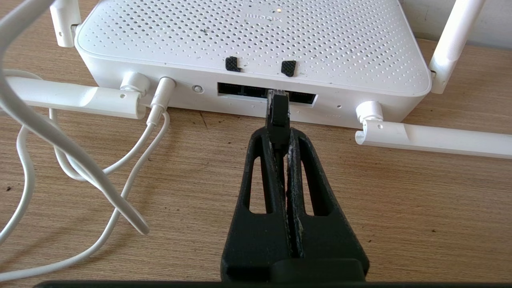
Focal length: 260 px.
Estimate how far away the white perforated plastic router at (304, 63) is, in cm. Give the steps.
Actual size ≈ 19.1 cm
Edge pixels: (86, 63), (425, 63)
Size in pixels = 425 − 86 = 339 px
Distance from the camera = focal length × actual size / size in pixels = 260 × 19.1 / 339 = 14.6 cm
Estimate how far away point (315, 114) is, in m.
0.156
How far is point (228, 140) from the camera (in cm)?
15.3
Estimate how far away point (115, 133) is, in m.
0.148
